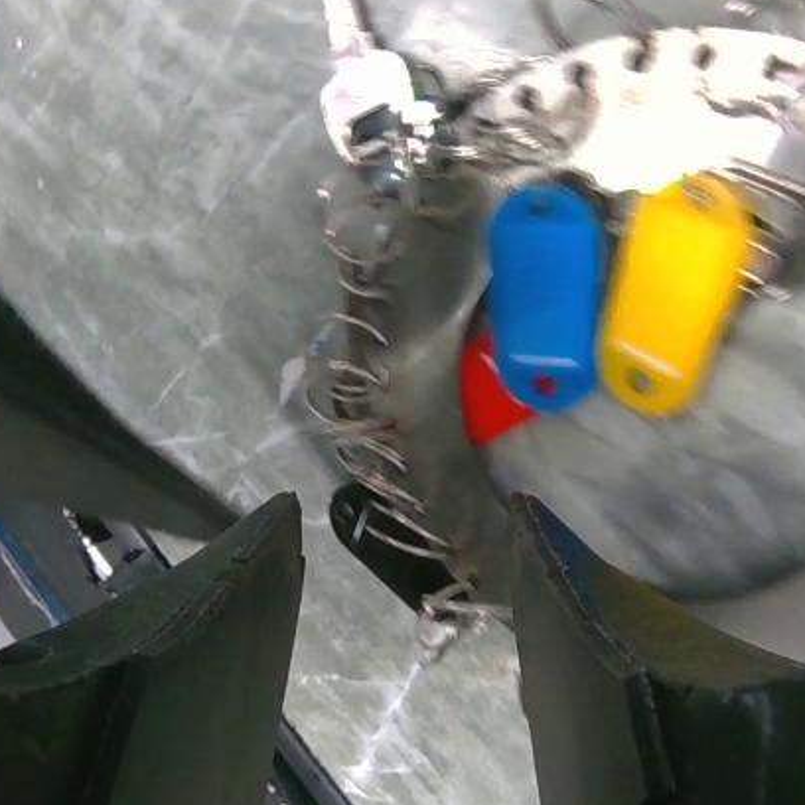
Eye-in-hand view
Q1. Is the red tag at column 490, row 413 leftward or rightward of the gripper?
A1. right

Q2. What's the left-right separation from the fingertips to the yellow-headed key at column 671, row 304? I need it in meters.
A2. 0.050 meters to the right

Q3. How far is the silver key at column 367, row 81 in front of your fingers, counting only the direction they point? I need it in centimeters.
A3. about 8.9 centimeters

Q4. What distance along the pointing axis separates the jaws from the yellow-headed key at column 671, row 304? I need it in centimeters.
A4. about 2.7 centimeters

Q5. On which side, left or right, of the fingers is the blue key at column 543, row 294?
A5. right

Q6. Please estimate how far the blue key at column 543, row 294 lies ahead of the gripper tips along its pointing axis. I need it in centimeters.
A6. about 3.8 centimeters

